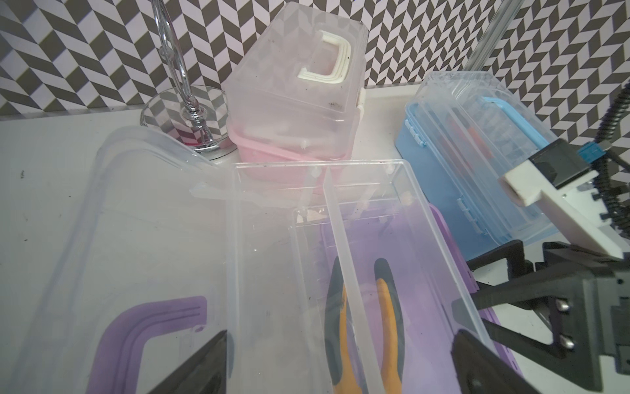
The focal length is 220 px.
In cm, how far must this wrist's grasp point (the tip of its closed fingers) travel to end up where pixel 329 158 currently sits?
21.9

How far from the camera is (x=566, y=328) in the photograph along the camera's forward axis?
13.3 centimetres

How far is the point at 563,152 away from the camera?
6.66 inches

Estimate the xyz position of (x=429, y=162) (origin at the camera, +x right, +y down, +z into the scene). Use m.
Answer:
(0.159, -0.065, 0.347)

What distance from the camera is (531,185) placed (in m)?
0.174

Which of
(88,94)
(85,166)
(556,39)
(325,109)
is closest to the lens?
(325,109)

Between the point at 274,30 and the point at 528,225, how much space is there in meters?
0.391

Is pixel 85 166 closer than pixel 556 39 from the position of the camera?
Yes

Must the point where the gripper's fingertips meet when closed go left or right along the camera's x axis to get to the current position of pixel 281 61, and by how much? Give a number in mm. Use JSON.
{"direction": "left", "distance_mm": 57}

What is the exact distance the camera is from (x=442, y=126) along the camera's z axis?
327 mm

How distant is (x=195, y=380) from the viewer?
73 millimetres

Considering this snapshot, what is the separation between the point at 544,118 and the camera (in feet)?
1.727

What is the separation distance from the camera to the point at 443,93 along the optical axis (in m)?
0.325

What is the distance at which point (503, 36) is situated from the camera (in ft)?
1.859

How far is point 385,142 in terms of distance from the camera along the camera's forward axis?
442 millimetres

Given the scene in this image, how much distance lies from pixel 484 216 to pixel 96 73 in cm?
58.7

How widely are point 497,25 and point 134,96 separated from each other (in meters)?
0.811

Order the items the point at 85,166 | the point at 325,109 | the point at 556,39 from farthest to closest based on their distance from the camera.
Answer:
the point at 556,39, the point at 85,166, the point at 325,109

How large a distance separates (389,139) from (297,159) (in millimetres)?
244

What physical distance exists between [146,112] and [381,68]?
48.5 centimetres

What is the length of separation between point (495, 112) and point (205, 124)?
0.430 metres

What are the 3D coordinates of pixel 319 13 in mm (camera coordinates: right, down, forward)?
(-15, -291, 354)

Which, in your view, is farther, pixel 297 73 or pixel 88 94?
pixel 88 94

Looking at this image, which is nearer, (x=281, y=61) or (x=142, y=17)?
(x=281, y=61)

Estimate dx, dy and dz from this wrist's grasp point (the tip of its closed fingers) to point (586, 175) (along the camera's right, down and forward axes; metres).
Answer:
(0.189, -0.073, 0.066)

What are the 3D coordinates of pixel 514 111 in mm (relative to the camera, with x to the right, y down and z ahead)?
(263, -127, 313)
